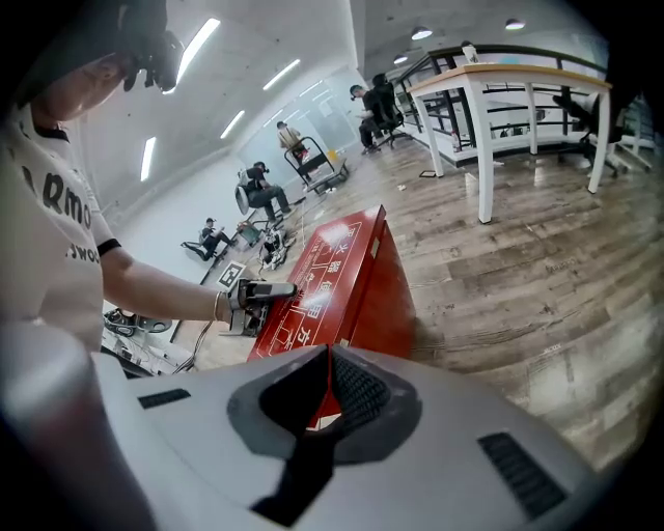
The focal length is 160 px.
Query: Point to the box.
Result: column 333, row 280
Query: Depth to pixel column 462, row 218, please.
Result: about 75 cm
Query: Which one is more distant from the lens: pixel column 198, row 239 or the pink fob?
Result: I can't tell, because I don't see any pink fob.
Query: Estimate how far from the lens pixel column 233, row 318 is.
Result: about 27 cm
